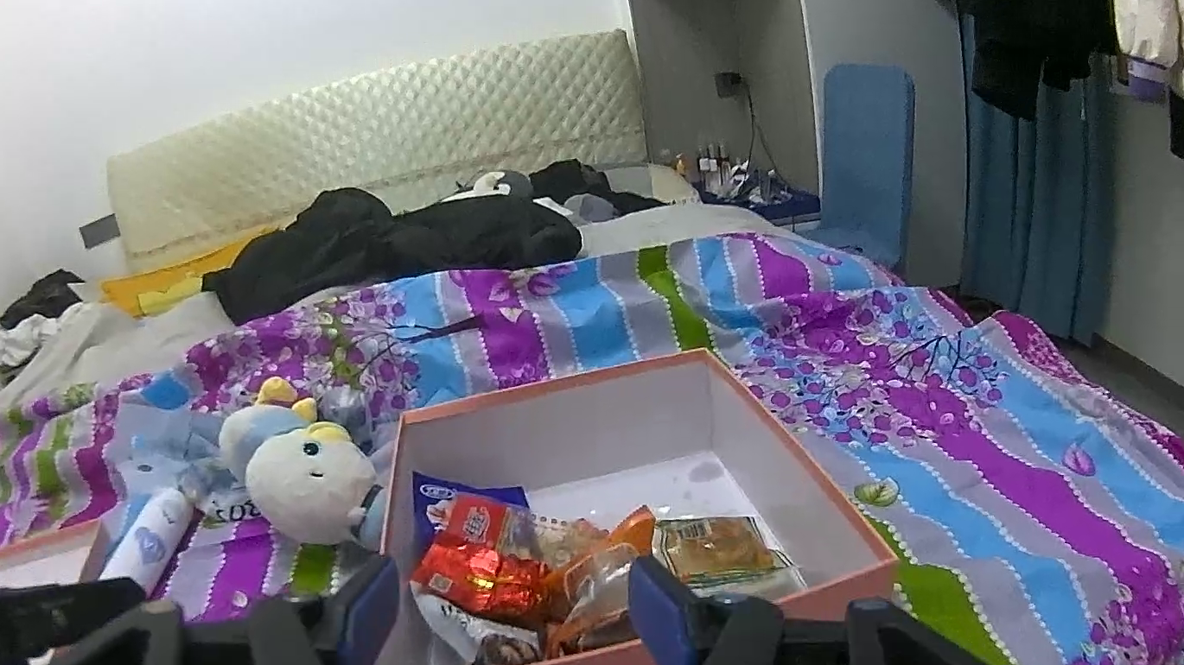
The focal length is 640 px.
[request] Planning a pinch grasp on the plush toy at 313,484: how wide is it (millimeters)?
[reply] 113 mm
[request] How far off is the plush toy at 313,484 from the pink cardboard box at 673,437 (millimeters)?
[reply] 362 mm
